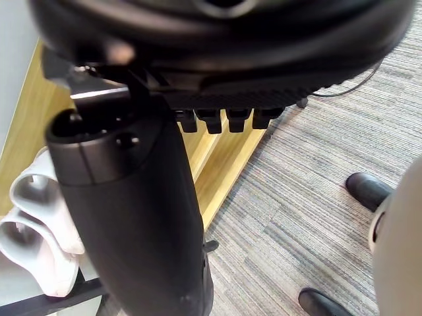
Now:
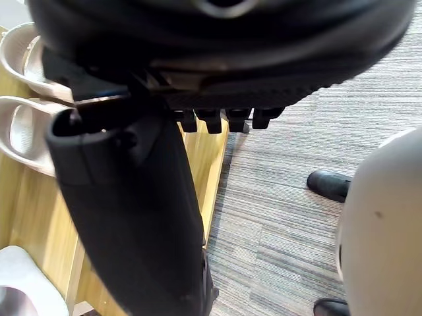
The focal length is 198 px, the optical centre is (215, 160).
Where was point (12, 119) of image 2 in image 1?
hidden
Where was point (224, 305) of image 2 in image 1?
[219, 258]
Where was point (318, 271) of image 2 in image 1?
[318, 264]
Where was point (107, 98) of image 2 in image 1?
moved
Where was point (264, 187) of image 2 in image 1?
[298, 170]
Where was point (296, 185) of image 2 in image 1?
[333, 179]
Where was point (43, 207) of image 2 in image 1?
hidden
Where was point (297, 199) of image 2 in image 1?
[327, 193]
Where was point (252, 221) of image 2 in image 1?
[272, 198]
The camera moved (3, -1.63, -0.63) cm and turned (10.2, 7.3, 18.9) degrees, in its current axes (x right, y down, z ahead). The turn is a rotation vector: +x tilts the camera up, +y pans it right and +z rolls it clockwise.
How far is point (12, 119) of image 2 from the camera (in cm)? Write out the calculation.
In image 1: hidden, so can't triangulate
Depth ~ 25.5 cm
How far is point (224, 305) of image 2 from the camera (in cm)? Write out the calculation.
In image 1: (219, 258)
Lens distortion: small
With the camera's turn undone = (219, 258) rotated by (-10.2, -7.3, -18.9) degrees = (234, 302)
Parallax in x = 234 - 224 = 10 px
Pixels from centre = 234 - 215 = 19 px
Depth = (focal length * move right - pixels from centre * move ahead) / parallax = (198 * 3 - 19 * (-0.63)) / 10 = (594 - (-11.97)) / 10 = 605.97 / 10 = 60.6 cm
